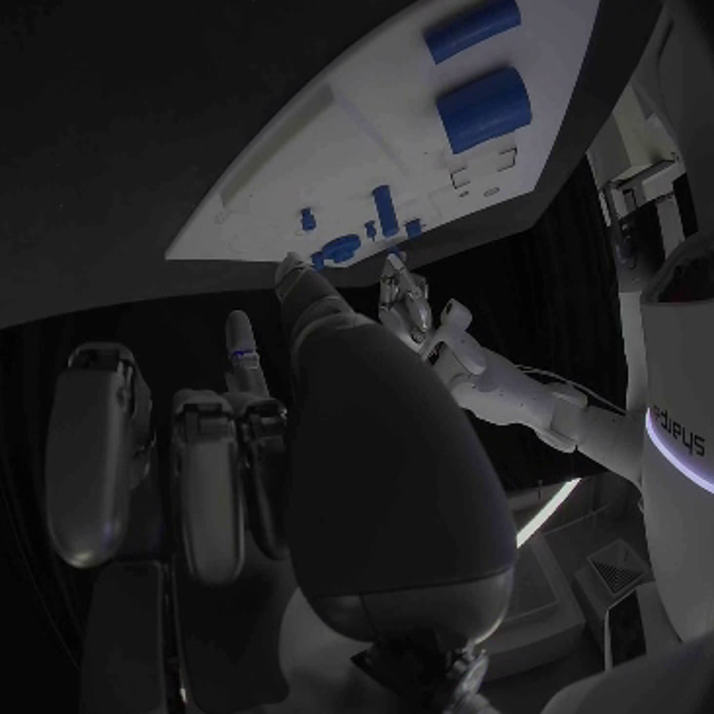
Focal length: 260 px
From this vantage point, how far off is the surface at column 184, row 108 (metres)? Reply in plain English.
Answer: In this image, the depth of the surface at column 184, row 108 is roughly 0.099 meters.
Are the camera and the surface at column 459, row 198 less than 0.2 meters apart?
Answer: No
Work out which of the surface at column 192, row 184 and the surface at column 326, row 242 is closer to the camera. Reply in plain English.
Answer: Between the surface at column 326, row 242 and the surface at column 192, row 184, the nearer to the camera turns out to be the surface at column 192, row 184.
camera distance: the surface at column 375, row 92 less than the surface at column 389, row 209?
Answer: Yes
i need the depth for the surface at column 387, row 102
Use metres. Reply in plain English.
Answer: The distance from the camera to the surface at column 387, row 102 comes out to 0.147 meters.
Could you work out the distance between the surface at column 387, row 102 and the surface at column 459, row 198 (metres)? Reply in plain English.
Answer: The real-world distance between the surface at column 387, row 102 and the surface at column 459, row 198 is approximately 0.219 meters.
